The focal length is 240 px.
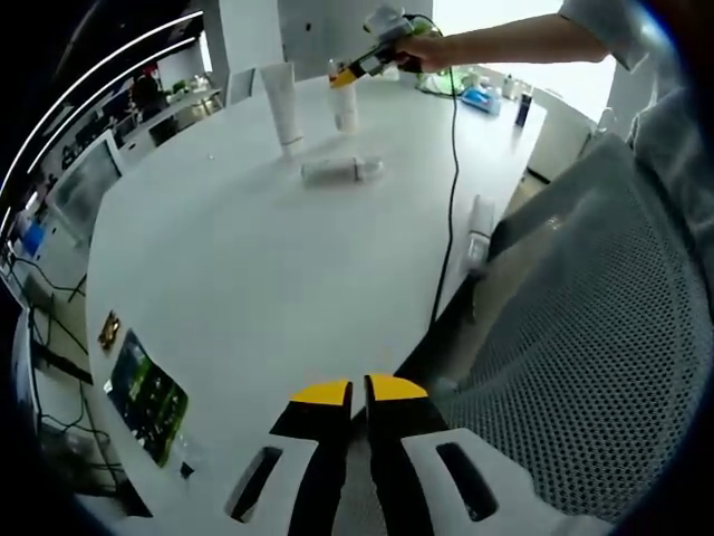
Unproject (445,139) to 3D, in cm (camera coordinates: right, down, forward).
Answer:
(18.6, -28.6, 44.7)

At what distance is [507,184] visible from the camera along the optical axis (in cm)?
35.2

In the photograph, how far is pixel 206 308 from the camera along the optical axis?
0.22 m

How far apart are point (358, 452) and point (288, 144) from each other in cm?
45.3

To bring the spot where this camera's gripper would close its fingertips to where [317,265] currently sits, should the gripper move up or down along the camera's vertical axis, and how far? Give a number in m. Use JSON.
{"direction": "up", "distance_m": 0.054}

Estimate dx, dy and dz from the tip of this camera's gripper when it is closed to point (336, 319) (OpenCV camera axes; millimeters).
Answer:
(-21, -2, 95)

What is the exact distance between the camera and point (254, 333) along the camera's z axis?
211mm

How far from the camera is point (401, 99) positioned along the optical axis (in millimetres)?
635

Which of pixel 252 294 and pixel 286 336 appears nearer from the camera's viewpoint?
pixel 286 336

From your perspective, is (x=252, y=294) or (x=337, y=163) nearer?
(x=252, y=294)

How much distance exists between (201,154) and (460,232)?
0.63m

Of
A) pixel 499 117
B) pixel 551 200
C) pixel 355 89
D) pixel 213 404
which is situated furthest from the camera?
pixel 355 89

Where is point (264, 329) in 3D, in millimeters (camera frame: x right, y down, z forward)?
(-95, 60, 213)

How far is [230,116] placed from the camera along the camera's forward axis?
0.66 meters

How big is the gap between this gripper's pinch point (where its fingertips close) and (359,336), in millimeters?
87

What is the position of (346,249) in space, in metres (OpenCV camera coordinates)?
(-0.017, -0.021, 0.268)

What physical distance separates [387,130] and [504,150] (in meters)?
0.29

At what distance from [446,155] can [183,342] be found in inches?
20.10

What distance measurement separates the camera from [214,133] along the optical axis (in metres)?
0.56

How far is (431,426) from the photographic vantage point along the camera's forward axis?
0.225 feet

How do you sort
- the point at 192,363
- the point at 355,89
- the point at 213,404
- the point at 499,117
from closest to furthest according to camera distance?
the point at 213,404, the point at 192,363, the point at 499,117, the point at 355,89

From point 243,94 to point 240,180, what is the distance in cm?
169.4

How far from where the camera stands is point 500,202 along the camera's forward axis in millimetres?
321

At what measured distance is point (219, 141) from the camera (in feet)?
1.65

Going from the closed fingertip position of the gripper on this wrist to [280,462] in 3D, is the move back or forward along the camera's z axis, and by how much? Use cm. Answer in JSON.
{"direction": "back", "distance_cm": 7.6}

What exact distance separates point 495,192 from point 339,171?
25.8cm
